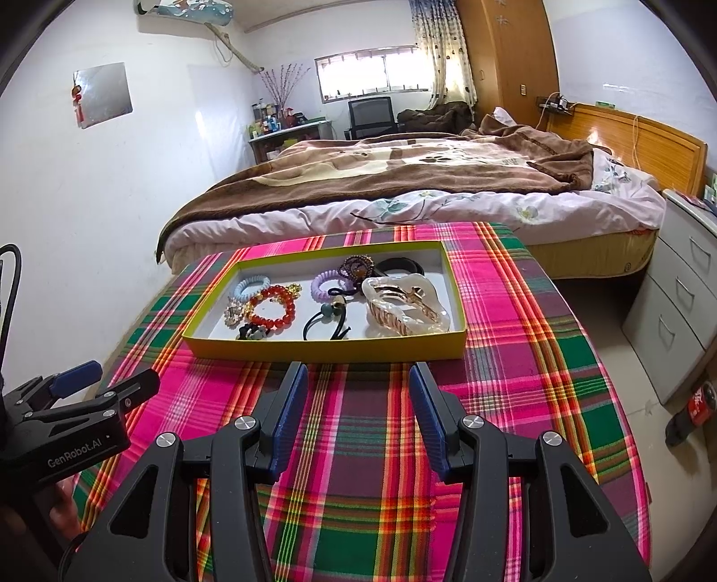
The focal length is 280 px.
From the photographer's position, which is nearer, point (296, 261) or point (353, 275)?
point (353, 275)

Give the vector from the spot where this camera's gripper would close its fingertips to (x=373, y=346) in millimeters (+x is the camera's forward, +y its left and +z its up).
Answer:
(86, -12, 1)

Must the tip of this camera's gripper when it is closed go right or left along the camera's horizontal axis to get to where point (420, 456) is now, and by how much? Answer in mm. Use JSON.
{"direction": "right", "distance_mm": 42}

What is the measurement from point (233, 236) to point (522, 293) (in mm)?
741

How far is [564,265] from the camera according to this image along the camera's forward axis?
2.093 ft

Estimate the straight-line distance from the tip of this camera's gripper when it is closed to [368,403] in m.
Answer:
0.086

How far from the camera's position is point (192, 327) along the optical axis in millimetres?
269

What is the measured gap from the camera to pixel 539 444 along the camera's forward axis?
0.061 meters

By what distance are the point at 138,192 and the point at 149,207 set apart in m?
0.123

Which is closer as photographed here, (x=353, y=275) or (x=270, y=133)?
(x=353, y=275)

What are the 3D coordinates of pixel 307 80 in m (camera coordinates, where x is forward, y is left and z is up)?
(2.151, 0.512, 2.279)

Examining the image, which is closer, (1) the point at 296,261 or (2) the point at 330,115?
(1) the point at 296,261

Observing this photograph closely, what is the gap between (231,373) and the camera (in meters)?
0.247

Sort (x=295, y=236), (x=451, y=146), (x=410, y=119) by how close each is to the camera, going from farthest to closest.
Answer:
(x=410, y=119) → (x=451, y=146) → (x=295, y=236)

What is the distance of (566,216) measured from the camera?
56.5 cm

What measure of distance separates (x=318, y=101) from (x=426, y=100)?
3.621ft

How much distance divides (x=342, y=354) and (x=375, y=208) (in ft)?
1.725

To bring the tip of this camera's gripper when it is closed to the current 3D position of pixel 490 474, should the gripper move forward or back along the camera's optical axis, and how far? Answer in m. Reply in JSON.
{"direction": "back", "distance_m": 0.076}

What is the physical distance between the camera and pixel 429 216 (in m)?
0.632

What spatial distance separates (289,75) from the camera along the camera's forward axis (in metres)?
2.104

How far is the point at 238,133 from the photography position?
2029 millimetres

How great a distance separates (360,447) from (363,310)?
144mm

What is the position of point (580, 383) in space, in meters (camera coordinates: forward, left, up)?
(0.167, -0.188, -0.070)

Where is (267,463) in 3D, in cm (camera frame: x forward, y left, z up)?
(6.4, 2.5, -4.5)

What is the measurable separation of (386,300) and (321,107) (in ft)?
9.548

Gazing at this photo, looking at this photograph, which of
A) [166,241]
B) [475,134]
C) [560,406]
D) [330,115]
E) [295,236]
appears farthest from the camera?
[330,115]

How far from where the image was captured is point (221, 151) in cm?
183.5
